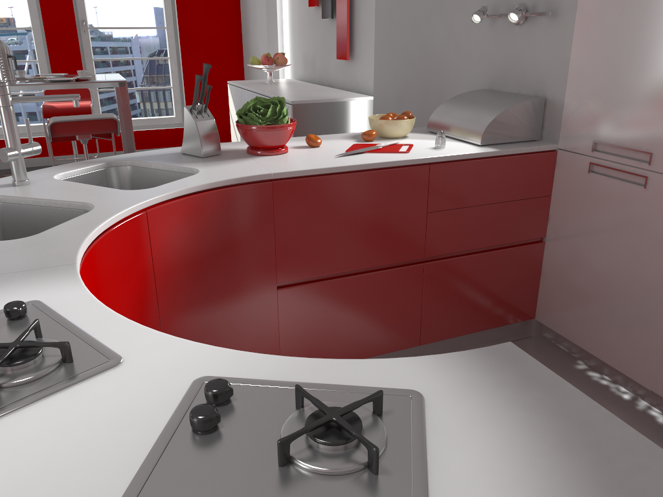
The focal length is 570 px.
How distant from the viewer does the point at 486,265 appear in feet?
7.77

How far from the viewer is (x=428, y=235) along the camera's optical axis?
2200 mm

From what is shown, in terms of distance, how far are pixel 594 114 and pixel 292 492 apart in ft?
6.55

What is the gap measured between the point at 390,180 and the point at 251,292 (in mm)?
632

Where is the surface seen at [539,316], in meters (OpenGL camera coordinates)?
(0.92, -0.30, -2.56)

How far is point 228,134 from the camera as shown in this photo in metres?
6.70

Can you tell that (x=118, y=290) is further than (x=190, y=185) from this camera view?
No

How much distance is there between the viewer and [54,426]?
68 centimetres

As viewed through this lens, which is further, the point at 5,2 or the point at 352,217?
the point at 5,2

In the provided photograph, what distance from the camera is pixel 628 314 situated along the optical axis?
2.11 m

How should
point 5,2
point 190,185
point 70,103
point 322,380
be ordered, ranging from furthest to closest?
1. point 5,2
2. point 70,103
3. point 190,185
4. point 322,380

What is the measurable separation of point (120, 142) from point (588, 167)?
209 inches

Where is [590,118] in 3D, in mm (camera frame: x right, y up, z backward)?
(965, 485, -2143)

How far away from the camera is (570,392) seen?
0.73m

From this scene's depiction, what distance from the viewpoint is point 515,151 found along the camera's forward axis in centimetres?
223

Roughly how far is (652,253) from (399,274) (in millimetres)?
880

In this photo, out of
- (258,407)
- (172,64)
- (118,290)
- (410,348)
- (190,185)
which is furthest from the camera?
(172,64)

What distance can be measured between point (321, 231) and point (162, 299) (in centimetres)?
60

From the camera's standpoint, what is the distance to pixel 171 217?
1.68m

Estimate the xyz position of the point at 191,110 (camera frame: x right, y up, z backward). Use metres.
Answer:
(-0.51, 0.50, -2.08)

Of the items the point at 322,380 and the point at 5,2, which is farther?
the point at 5,2

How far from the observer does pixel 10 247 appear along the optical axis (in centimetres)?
124

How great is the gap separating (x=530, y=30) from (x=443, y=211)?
0.87 meters
